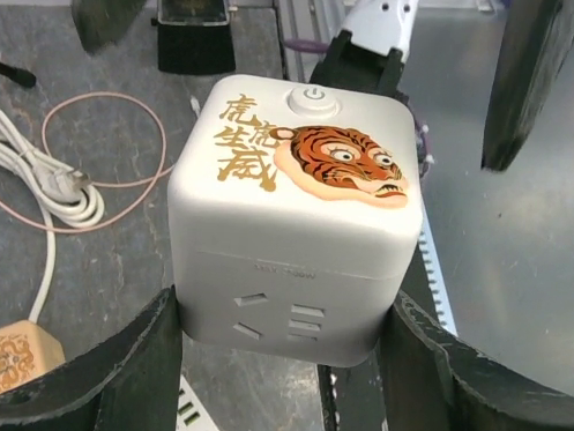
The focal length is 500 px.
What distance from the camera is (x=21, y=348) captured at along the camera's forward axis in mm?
342

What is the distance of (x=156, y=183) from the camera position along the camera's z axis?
529 millimetres

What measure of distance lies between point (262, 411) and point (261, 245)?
0.35m

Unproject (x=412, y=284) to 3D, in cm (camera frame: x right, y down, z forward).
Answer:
(12.4, 6.9, 49.1)

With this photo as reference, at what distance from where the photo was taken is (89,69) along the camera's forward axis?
0.60 metres

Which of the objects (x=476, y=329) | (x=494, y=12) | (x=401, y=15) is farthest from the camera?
(x=494, y=12)

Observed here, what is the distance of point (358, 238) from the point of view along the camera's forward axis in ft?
0.34

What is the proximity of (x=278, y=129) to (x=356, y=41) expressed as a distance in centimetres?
34.1

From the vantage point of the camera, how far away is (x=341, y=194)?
108 mm

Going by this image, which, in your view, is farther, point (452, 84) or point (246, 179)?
point (452, 84)

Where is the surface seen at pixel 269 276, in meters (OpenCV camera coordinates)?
(-0.004, 0.014, 0.115)

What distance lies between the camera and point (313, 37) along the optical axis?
0.66m

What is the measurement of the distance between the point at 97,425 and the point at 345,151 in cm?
7.8

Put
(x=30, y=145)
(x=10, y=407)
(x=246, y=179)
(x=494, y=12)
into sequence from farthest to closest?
(x=494, y=12) > (x=30, y=145) > (x=246, y=179) > (x=10, y=407)

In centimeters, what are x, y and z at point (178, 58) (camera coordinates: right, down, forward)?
(-12.7, -18.3, 59.4)

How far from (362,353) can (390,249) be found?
0.126 ft

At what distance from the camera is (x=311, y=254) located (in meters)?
0.11

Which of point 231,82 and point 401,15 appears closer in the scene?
point 231,82

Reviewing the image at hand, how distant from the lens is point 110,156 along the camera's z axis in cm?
54.1

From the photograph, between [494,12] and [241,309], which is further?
[494,12]

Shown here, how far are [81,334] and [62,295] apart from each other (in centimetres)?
4.3

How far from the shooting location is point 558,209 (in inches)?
21.91
